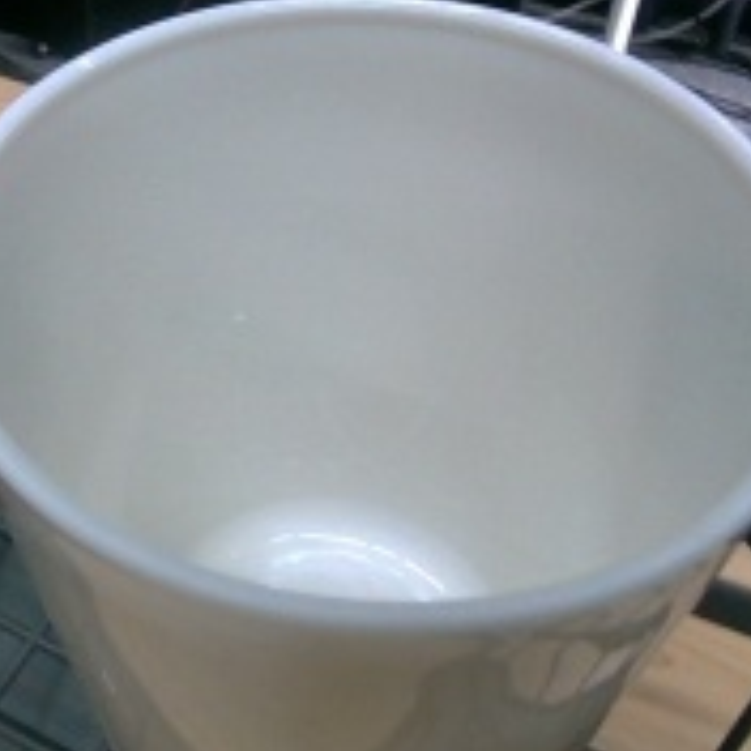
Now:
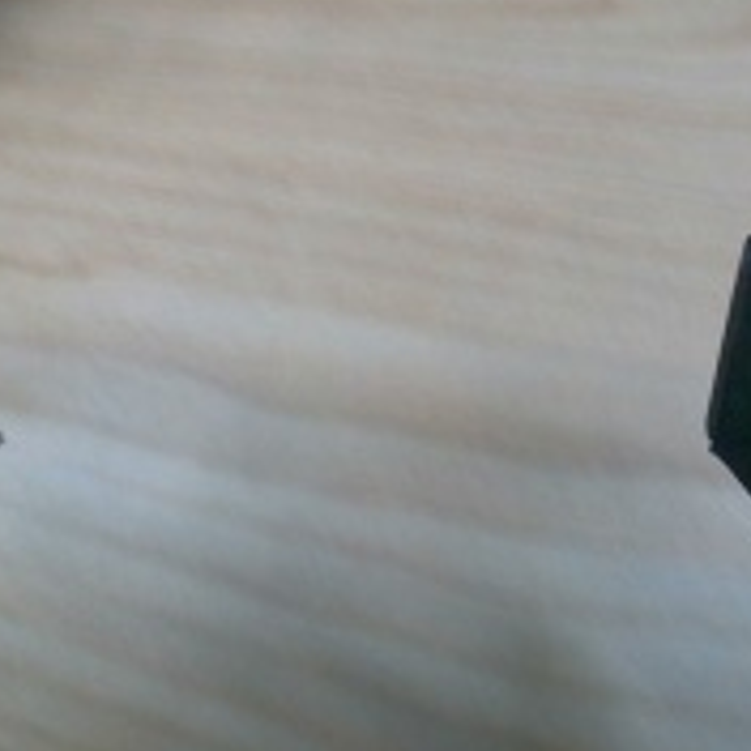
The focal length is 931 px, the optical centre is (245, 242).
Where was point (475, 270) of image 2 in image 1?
out of view
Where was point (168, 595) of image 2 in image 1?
out of view
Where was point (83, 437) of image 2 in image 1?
out of view
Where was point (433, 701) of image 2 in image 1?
out of view
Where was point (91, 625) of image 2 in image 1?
out of view
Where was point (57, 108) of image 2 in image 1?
out of view
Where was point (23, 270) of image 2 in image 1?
out of view
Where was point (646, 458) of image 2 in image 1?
out of view
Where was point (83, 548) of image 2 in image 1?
out of view
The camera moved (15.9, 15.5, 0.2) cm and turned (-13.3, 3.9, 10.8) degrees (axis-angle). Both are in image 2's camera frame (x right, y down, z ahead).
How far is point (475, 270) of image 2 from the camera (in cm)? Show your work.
Same point in image 1: out of view, so can't triangulate
Estimated depth ~ 16.0 cm
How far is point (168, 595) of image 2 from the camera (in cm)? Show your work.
Same point in image 1: out of view, so can't triangulate
Estimated depth ~ 12.8 cm
